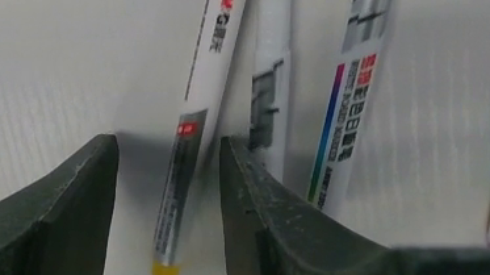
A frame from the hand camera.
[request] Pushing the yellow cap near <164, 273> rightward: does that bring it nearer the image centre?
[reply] yes
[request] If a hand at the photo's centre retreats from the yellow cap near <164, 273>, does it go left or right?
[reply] right
